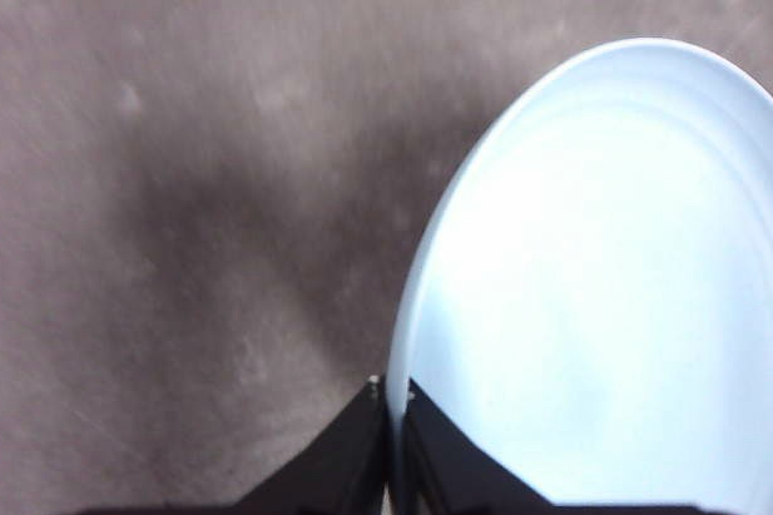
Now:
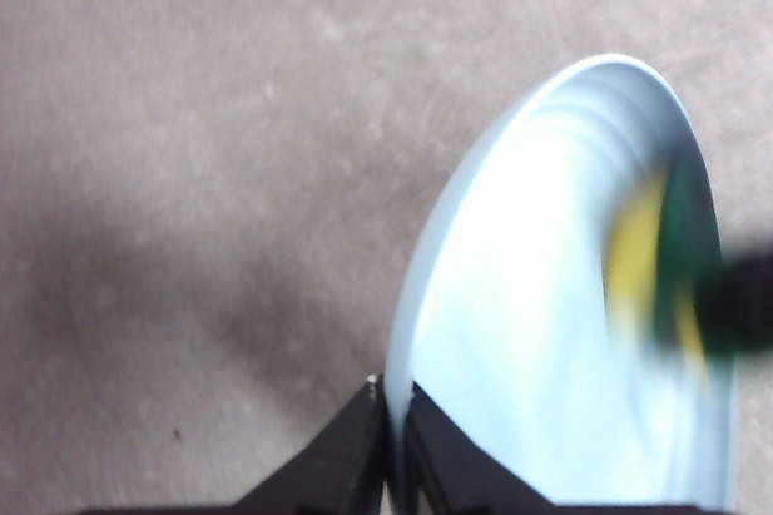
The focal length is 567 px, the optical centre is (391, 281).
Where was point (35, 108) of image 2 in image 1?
[351, 36]
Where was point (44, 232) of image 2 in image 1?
[354, 155]
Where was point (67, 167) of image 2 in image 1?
[375, 96]
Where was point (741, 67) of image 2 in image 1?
out of view
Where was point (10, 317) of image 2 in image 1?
[324, 228]
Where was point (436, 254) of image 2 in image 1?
moved
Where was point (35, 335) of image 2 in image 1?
[343, 248]
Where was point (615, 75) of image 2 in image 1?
moved
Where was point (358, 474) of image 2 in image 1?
on the gripper
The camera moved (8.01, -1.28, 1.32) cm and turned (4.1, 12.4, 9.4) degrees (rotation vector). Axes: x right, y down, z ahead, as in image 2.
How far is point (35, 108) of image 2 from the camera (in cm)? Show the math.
Match in image 1: (351, 36)
Lens distortion: small
Corrected for the turn = (351, 36) rotated by (-4.1, -12.4, -9.4) degrees = (189, 93)
Shift in x = 189 − 35 = 154 px
Pixels from centre = 189 − 391 = -202 px
Depth = (focal length × move right − pixels from centre × move ahead) / shift = (567 × 8.01 − (-202) × 1.32) / 154 = (4541.67 − (-266.64)) / 154 = 4808.31 / 154 = 31.2 cm
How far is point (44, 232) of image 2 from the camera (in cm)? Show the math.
Match in image 1: (354, 155)
Lens distortion: small
Corrected for the turn = (354, 155) rotated by (-4.1, -12.4, -9.4) degrees = (211, 211)
Shift in x = 211 − 44 = 167 px
Pixels from centre = 211 − 391 = -180 px
Depth = (focal length × move right − pixels from centre × move ahead) / shift = (567 × 8.01 − (-180) × 1.32) / 167 = (4541.67 − (-237.6)) / 167 = 4779.27 / 167 = 28.6 cm
